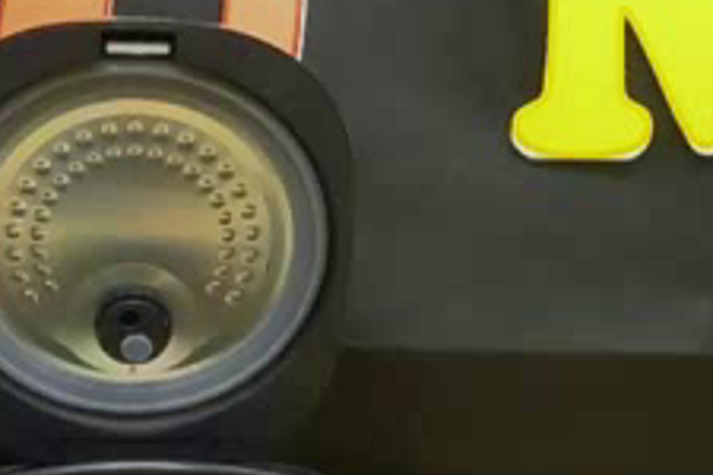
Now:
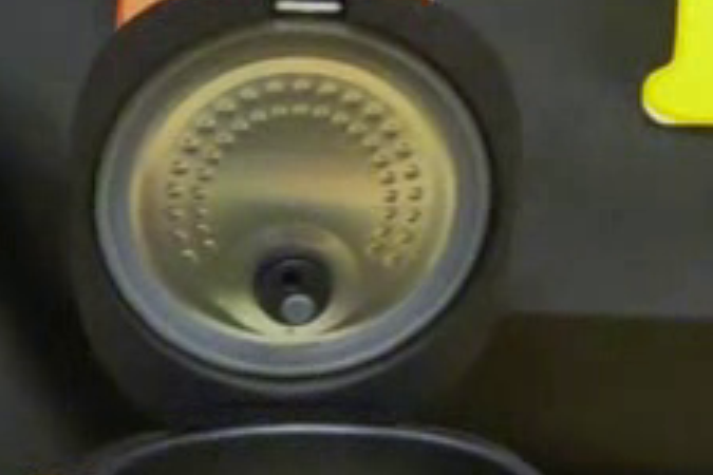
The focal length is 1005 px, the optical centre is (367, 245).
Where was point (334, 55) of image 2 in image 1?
[166, 97]
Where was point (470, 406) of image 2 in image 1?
[317, 442]
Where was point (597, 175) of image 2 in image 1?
[463, 210]
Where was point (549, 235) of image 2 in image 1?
[412, 271]
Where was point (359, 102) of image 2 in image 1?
[193, 143]
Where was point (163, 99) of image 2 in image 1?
out of view
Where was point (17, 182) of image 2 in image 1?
out of view
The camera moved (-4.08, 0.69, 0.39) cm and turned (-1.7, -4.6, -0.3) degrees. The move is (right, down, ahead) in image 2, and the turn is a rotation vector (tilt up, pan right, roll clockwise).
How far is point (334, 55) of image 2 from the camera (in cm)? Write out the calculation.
Same point in image 1: (166, 97)
Lens distortion: too large to triangulate
Depth by eye ≈ 44.5 cm
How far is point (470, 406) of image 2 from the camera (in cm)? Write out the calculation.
Same point in image 1: (317, 442)
Lens distortion: too large to triangulate
Depth by eye ≈ 78.9 cm
